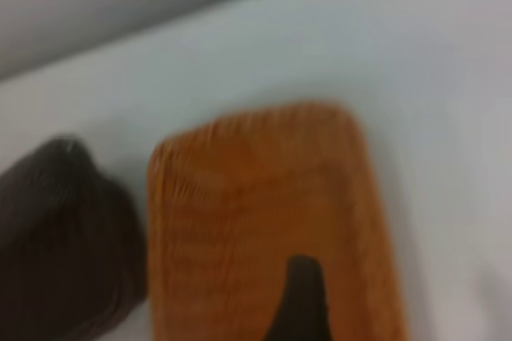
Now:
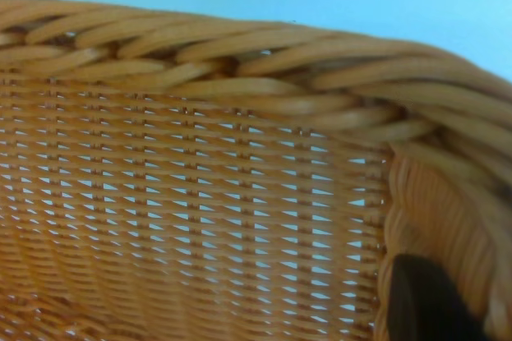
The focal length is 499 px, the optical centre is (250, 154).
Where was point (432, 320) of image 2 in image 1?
on the gripper
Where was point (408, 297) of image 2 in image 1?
on the gripper
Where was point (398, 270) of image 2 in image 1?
on the gripper
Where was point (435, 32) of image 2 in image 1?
out of view
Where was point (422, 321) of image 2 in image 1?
on the gripper
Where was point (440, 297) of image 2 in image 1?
on the gripper
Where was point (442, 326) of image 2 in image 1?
on the gripper
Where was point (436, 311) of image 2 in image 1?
on the gripper
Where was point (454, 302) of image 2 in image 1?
on the gripper
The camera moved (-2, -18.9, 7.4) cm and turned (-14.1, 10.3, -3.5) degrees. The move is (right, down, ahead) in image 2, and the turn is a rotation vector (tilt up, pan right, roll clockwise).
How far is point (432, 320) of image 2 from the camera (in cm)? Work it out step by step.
Match in image 1: it moves with the camera, so can't triangulate
Depth: about 8.8 cm
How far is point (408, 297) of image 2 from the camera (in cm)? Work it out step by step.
Match in image 1: it moves with the camera, so can't triangulate
Depth: about 10.4 cm
